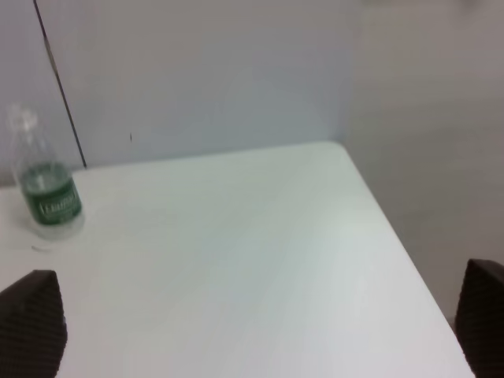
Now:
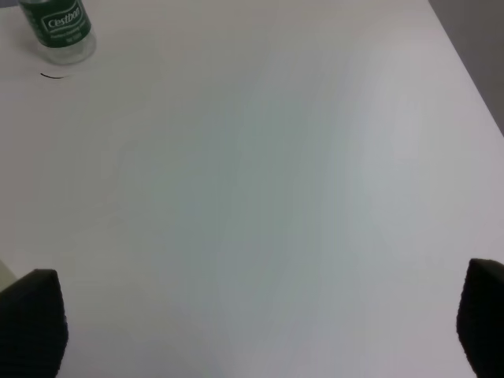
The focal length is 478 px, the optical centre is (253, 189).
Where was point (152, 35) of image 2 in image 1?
[134, 212]
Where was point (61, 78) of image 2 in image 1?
[50, 251]
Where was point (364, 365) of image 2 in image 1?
out of view
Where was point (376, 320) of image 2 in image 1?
out of view
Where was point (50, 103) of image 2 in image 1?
hidden
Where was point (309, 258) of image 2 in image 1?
out of view
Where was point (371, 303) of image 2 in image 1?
out of view
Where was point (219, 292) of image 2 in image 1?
out of view
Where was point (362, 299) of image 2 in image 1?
out of view
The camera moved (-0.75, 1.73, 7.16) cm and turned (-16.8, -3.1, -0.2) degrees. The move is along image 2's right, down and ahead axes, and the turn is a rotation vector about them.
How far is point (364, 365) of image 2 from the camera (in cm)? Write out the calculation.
In image 1: out of view, so can't triangulate
Depth ~ 32.1 cm
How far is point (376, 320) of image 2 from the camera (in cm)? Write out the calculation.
In image 1: out of view, so can't triangulate
Depth ~ 34.0 cm
